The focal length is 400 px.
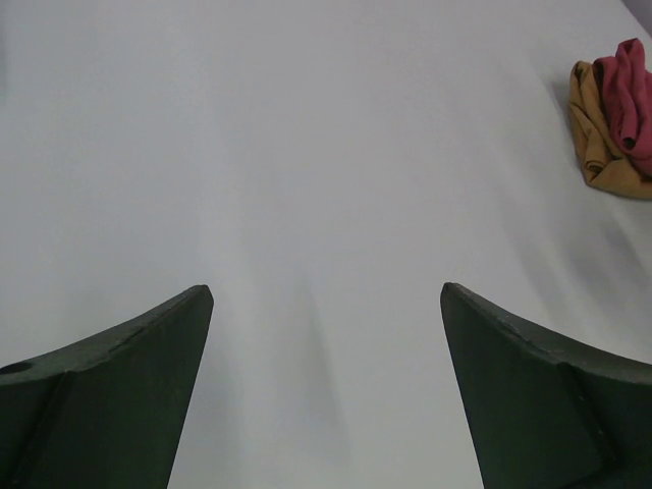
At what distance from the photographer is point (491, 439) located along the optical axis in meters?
0.108

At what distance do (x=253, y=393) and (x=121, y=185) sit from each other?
0.602 ft

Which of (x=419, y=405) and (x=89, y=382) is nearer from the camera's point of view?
(x=89, y=382)

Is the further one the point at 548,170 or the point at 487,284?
the point at 548,170

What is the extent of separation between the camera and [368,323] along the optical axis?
30.6 centimetres

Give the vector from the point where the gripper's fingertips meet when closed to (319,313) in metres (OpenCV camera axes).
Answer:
(-0.005, 0.030, 0.150)

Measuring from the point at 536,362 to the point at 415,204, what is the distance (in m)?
0.295

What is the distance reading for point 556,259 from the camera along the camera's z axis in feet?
1.268

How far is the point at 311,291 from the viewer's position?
306mm

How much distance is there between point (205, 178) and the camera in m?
0.326

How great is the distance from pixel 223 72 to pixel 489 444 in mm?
376

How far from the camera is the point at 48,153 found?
295mm

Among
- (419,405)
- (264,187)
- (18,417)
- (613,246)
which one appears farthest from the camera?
(613,246)

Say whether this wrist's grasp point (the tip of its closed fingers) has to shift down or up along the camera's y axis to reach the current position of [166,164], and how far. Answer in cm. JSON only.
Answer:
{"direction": "up", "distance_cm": 8.6}

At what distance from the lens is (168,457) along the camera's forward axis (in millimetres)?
113

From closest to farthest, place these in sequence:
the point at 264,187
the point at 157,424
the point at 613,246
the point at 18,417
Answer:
the point at 18,417
the point at 157,424
the point at 264,187
the point at 613,246

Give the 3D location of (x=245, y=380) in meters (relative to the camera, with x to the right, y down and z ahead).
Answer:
(-0.055, 0.087, 0.265)

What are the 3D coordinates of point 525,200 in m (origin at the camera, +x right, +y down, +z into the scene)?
(0.202, -0.050, 0.410)

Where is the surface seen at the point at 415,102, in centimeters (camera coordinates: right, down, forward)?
(9.4, -15.9, 43.2)

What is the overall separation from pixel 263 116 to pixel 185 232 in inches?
5.44

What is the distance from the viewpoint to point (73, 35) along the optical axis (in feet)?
1.127

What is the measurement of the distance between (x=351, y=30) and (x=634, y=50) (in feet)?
1.067

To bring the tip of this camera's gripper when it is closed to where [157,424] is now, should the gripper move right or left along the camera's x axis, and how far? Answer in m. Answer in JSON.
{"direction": "left", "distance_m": 0.043}

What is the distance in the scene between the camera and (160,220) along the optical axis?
0.301m

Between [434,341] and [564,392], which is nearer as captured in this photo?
[564,392]

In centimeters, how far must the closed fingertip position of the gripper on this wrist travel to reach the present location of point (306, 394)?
14.6

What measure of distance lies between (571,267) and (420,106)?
0.735 feet
